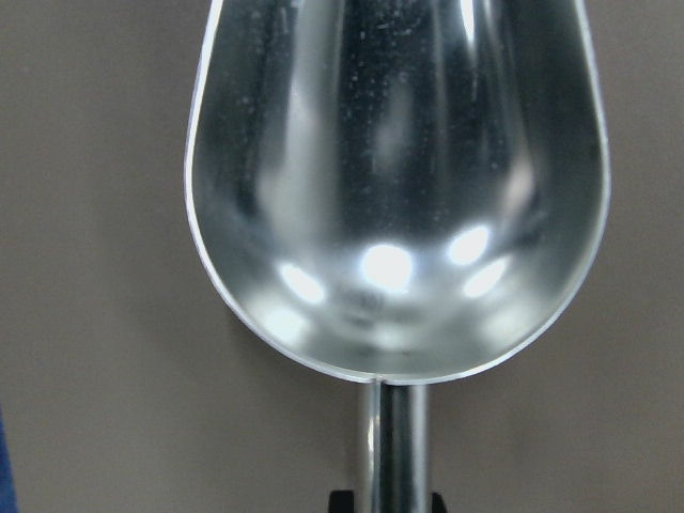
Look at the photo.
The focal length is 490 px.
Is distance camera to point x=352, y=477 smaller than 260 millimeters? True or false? True
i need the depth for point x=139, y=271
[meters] 0.160 meters
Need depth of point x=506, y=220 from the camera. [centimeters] 13.9 centimeters
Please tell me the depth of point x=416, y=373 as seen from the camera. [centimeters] 11.9 centimeters
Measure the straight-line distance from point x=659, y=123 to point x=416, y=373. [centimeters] 11.1 centimeters
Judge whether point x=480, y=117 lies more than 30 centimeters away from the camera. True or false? False
